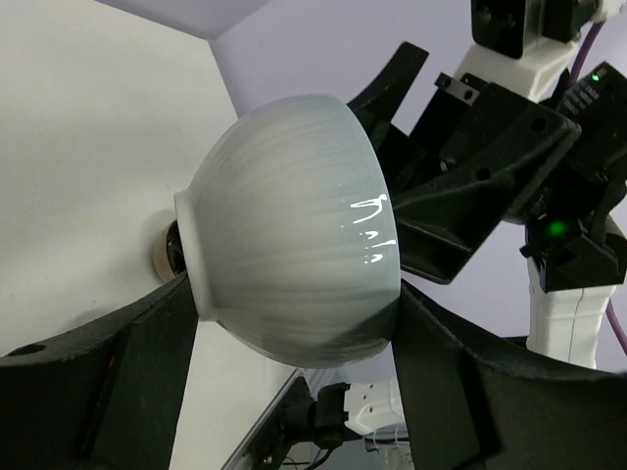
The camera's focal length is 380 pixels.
Operator: Need depth of the point at (320, 280) from the camera. In cm, please.
Robot: 11.6 centimetres.
Operator: How far is the white bowl @ (294, 225) from where the picture was taken, in cm?
Robot: 11.6 centimetres.
Operator: what is distance of the point at (369, 226) to the camera
In cm, please.
Robot: 11.6 centimetres.
Operator: How far off is the point at (153, 305) from whoever took this picture, in cm?
Robot: 10.4 centimetres.
